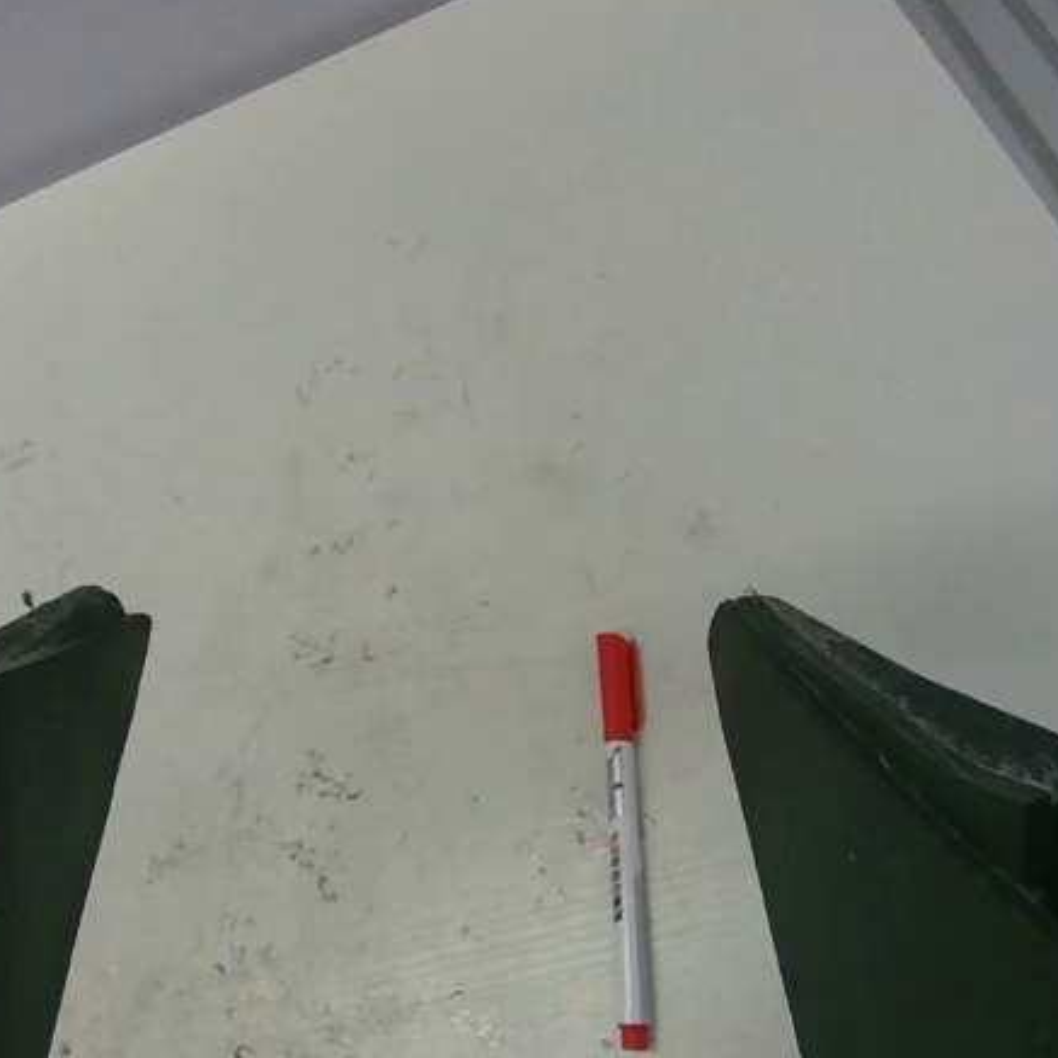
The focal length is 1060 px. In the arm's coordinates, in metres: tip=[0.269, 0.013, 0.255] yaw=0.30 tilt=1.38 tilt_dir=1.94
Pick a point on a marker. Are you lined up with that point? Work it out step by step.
Marker: pixel (623, 831)
Spot straight below the gripper: (687, 861)
Gap right in the image: about -0.020 m
Gap up in the image: about 0.012 m
Image right, in the arm's axes = (cos(yaw), sin(yaw)) = (cos(0.30), sin(0.30)) = (0.955, 0.296)
Image up, in the arm's axes = (-sin(yaw), cos(yaw)) = (-0.296, 0.955)
Move = gap right * image right + gap up * image up = -0.020 * (0.955, 0.296) + 0.012 * (-0.296, 0.955) = (-0.023, 0.006) m
Goal = tip + move = (0.269, 0.013) + (-0.023, 0.006) = (0.246, 0.019) m
Distance to move = sqrt((-0.023)^2 + 0.006^2) = 0.024 m
Lined up (within 0.02 m)? 0.024 >= 0.02, so no
